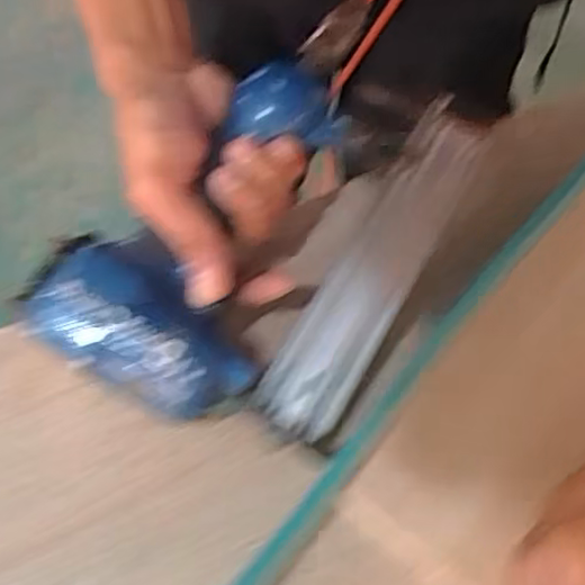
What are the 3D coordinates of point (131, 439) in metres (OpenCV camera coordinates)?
(-0.084, 0.075, 0.376)

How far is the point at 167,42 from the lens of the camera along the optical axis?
0.38m

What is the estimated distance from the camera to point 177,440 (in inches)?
14.77

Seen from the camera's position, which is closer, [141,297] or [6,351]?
[141,297]

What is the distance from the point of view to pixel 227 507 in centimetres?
36.2

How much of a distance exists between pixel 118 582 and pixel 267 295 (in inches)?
6.07

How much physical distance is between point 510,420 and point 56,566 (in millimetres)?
237

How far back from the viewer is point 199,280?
348mm

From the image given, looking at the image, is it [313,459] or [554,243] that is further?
[554,243]

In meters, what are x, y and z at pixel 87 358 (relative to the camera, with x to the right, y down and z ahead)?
(-0.097, 0.031, 0.341)

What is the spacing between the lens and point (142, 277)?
35.0cm

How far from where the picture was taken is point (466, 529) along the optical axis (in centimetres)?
35.0

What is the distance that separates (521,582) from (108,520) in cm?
19.4

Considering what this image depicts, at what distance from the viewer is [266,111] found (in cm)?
38.3

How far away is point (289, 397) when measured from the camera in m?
0.35

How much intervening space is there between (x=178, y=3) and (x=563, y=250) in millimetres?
263

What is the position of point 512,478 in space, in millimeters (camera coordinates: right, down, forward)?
(108, 91, 360)

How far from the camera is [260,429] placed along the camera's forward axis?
0.37 m

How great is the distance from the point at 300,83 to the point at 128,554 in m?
0.26

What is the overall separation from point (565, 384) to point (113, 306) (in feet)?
0.78
